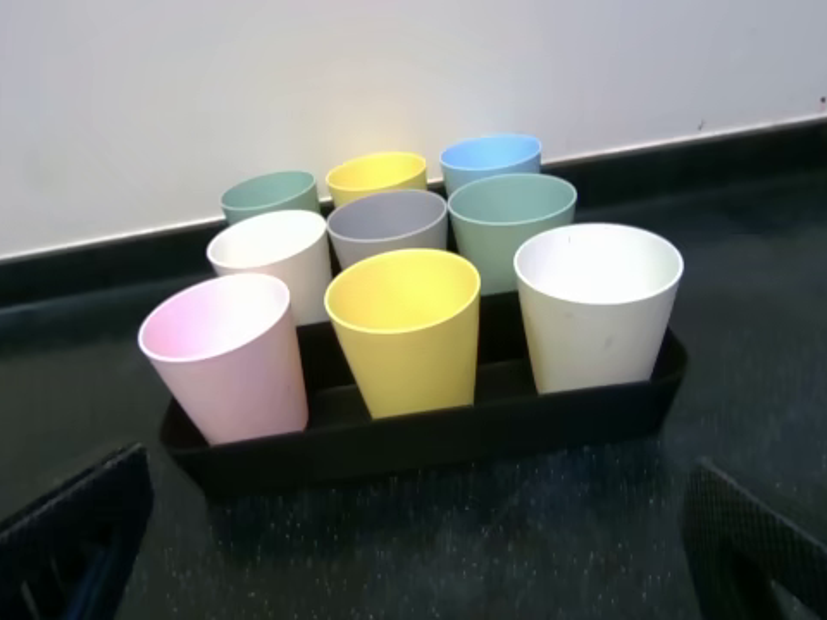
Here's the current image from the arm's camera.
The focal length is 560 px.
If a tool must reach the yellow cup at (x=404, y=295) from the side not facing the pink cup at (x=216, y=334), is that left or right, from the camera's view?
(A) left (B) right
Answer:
B
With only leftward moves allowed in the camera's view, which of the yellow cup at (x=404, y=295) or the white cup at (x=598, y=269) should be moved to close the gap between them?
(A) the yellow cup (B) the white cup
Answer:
B
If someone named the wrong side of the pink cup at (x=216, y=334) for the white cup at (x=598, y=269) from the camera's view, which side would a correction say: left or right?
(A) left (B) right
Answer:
B
